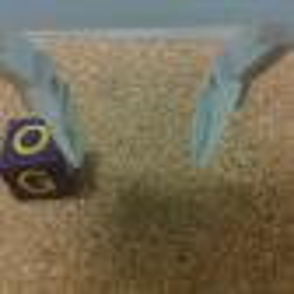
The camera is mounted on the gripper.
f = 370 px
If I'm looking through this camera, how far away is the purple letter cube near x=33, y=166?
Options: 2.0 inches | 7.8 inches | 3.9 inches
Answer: 7.8 inches
